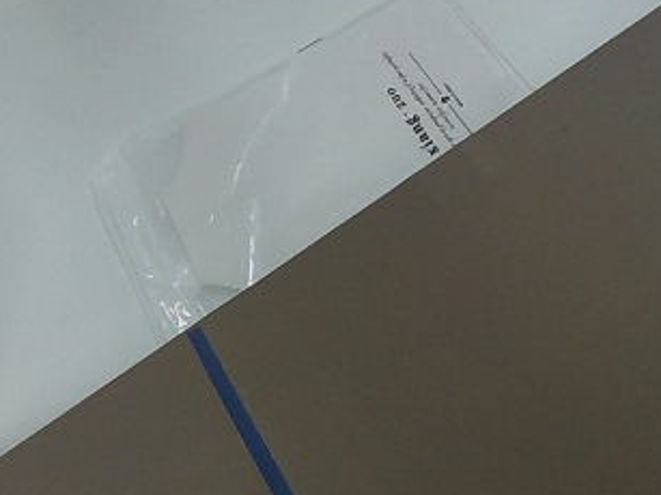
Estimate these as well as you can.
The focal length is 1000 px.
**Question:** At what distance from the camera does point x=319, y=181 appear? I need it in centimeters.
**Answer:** 80.5

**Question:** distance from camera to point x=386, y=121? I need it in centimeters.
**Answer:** 81.4

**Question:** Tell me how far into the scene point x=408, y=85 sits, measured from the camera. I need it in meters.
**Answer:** 0.828

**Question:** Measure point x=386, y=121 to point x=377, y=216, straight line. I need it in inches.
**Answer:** 7.5

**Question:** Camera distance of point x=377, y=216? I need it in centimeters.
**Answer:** 64.3

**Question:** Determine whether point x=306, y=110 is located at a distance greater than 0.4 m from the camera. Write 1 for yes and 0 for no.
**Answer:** 1

